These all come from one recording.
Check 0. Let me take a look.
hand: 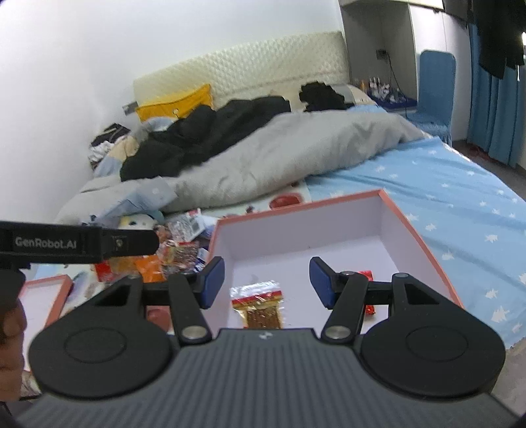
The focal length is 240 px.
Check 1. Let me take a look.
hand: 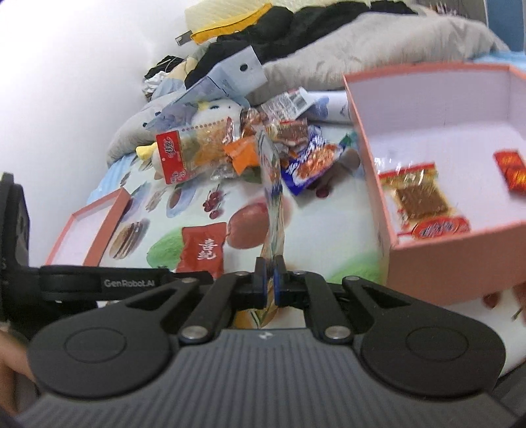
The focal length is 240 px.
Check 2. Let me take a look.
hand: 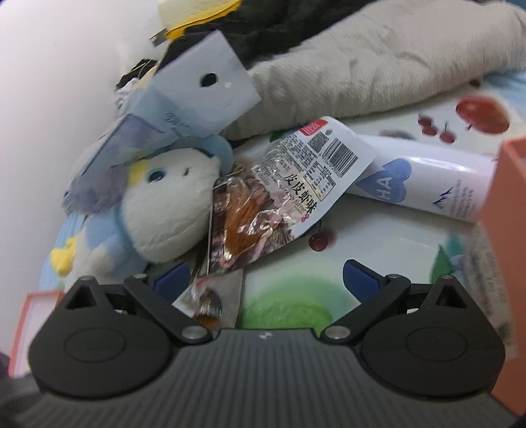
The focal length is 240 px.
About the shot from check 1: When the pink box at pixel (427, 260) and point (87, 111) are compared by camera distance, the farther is point (87, 111).
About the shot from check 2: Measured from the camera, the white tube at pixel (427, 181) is 0.17m away.
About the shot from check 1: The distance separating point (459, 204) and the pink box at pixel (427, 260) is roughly 0.19m.
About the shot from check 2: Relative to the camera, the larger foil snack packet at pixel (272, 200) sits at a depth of 0.24m.
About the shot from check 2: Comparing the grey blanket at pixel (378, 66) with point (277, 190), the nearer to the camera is point (277, 190).
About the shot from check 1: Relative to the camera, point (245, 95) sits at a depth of 0.55m.
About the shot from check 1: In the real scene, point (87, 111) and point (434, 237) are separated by 1.71m, point to point.
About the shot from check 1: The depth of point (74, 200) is 1.03m.
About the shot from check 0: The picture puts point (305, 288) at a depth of 0.43m.
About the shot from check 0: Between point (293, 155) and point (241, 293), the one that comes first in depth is point (241, 293).
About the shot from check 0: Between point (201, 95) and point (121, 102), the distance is 0.87m.
